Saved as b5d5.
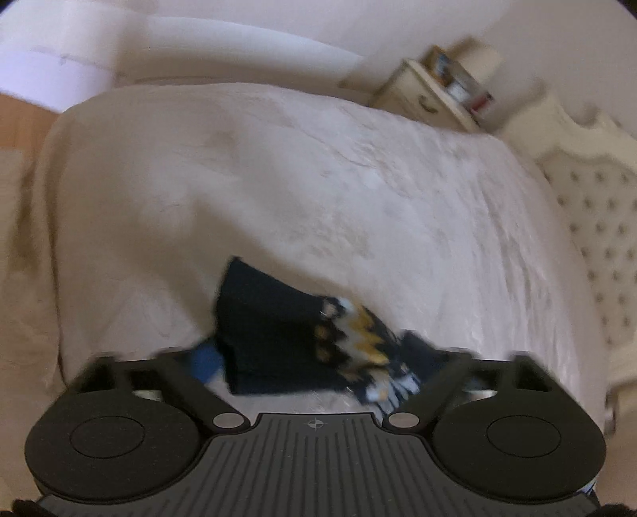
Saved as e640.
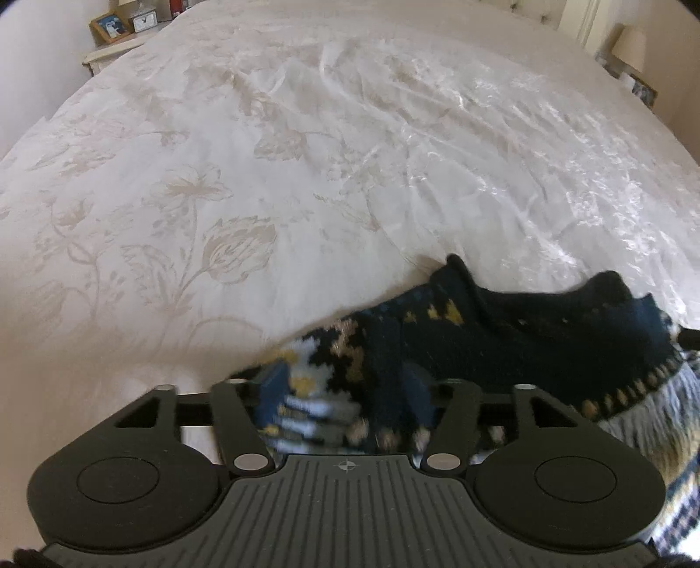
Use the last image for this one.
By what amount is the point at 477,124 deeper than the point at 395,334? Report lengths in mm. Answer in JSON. {"result_mm": 153}
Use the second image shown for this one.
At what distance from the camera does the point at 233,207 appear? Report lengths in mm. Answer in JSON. {"result_mm": 244}
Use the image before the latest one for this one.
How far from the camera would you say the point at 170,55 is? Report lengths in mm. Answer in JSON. {"result_mm": 619}
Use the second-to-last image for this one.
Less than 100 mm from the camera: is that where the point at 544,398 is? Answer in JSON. {"result": true}
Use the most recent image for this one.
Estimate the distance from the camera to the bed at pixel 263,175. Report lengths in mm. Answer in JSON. {"result_mm": 265}
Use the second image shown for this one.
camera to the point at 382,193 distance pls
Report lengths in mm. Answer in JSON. {"result_mm": 263}
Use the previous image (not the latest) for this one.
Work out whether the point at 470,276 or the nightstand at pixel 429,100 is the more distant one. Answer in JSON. {"result": "nightstand at pixel 429,100"}
